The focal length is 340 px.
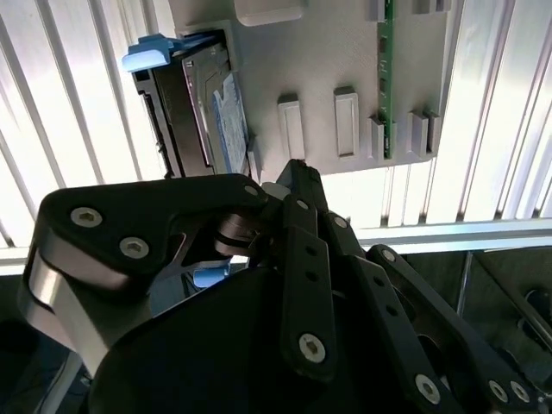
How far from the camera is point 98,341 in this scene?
0.07m

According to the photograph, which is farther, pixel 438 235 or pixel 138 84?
pixel 438 235

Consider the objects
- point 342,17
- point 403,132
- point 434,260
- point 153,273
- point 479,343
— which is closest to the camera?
point 153,273

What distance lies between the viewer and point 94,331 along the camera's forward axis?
6.6 cm

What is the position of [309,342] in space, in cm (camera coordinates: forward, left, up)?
(6.7, -0.7, -2.7)

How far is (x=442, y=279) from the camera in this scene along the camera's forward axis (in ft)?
4.52

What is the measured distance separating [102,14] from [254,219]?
250mm

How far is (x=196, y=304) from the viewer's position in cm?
7.3

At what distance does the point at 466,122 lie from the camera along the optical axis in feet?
0.99

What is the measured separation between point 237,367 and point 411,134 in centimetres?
28.2

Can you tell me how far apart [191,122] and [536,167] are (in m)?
0.34

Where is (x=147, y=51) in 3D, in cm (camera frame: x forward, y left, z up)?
(12.4, 4.7, 5.6)

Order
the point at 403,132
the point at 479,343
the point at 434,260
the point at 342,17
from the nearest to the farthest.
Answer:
the point at 479,343 → the point at 342,17 → the point at 403,132 → the point at 434,260

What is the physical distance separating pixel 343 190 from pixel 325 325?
27.4cm

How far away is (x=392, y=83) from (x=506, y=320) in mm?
1609

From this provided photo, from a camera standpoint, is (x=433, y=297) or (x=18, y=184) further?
(x=18, y=184)

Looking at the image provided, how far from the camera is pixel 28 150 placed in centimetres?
31.4

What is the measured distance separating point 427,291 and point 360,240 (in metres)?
0.26

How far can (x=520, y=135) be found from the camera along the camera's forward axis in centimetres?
30.9

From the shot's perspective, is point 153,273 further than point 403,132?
No

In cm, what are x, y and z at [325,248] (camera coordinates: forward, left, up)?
(9.9, -1.5, -1.3)

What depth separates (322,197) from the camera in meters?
0.14

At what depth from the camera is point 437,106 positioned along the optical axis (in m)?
0.29
